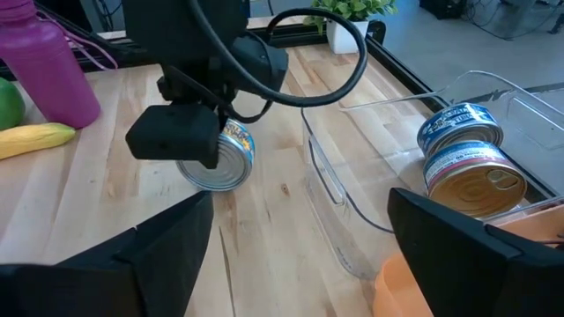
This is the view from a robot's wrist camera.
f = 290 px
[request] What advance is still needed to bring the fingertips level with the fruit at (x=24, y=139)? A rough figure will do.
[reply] Still 0.26 m.
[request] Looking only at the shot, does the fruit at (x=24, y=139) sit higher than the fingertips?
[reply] Yes.
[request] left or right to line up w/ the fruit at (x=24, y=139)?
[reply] Left for the fruit at (x=24, y=139).
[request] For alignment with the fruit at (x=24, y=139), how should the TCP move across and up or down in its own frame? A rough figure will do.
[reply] Move 0.35 m to the left and 0.05 m down.
